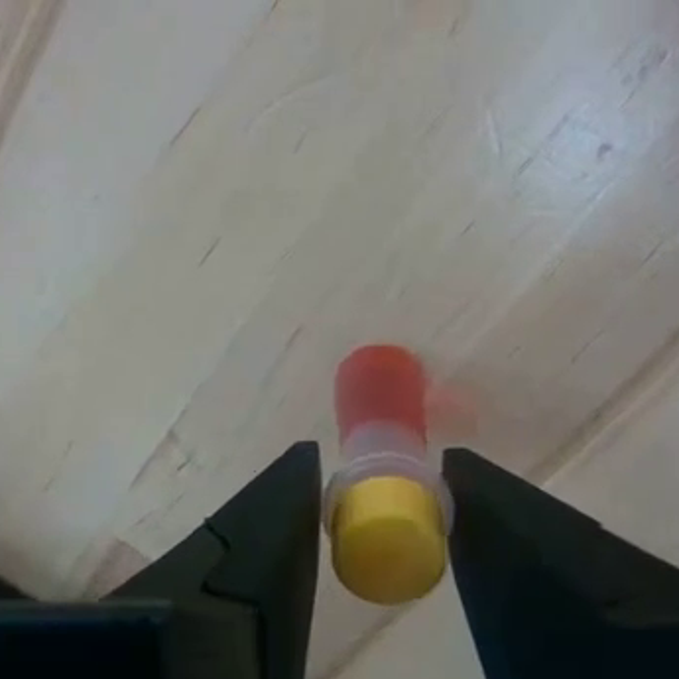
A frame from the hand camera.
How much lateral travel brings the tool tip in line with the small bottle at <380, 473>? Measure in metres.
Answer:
Left: 0.002 m.
